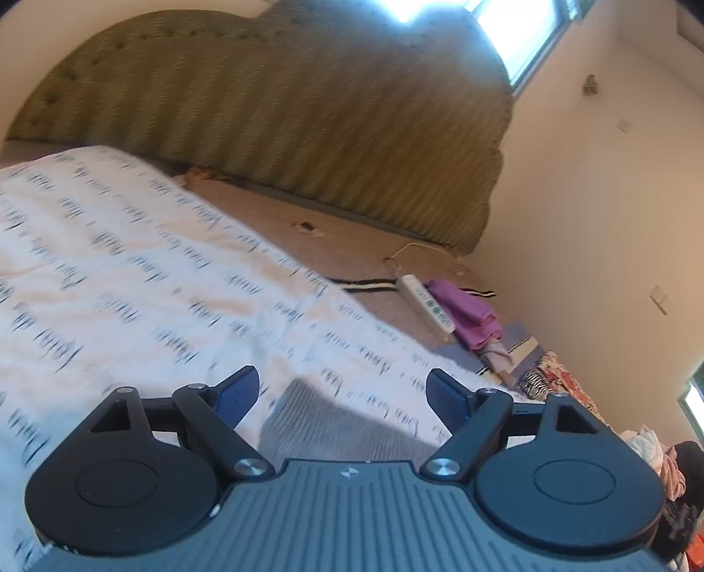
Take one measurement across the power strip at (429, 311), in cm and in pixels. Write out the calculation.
True size ≈ 17.7 cm
Endpoints: (400, 276), (451, 338)
Size in the image = sqrt((451 - 400)^2 + (338 - 276)^2) = 80 px
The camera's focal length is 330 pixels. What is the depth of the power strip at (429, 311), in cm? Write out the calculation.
Depth = focal length * true size / size in the image = 330 * 17.7 / 80 = 73.0 cm
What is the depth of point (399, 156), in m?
0.928
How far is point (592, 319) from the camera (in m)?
1.489
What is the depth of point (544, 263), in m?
1.673
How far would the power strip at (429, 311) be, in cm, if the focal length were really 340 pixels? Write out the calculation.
Depth = focal length * true size / size in the image = 340 * 17.7 / 80 = 75.2 cm
